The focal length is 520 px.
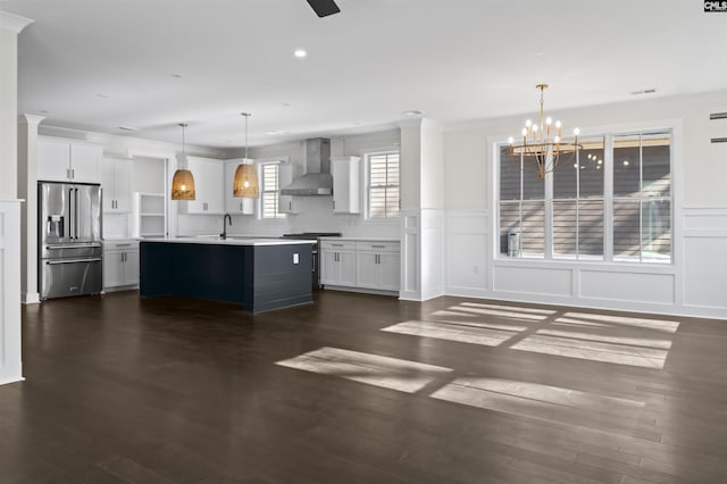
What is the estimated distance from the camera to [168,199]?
32.0 feet

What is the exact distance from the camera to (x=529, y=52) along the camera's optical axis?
459cm

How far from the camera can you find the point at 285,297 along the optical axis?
23.1 feet

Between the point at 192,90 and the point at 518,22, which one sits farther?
the point at 192,90

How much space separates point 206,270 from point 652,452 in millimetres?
6194

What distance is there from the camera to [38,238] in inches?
296

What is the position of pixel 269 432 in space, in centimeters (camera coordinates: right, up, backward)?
(-51, -103, -281)

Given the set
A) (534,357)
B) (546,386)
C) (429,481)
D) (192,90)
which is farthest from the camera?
(192,90)

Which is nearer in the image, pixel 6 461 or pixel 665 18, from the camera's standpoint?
pixel 6 461

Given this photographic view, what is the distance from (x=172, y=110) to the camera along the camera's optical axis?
23.2ft

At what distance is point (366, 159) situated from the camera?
29.4 ft

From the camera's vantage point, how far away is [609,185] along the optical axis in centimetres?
688

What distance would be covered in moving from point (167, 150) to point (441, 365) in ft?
24.5

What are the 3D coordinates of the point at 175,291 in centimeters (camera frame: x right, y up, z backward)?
(-289, -76, -798)

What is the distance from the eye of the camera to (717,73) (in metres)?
5.27

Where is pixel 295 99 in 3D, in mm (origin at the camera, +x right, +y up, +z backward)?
(-833, 1756, -6398)

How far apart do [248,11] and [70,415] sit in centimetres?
290

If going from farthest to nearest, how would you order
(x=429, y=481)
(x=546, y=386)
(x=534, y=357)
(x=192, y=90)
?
(x=192, y=90) > (x=534, y=357) > (x=546, y=386) > (x=429, y=481)

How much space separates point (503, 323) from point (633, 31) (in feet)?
10.6

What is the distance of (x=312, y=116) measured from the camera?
7441mm

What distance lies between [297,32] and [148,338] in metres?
3.23

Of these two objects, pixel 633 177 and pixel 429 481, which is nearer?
pixel 429 481

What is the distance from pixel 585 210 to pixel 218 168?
6890 mm
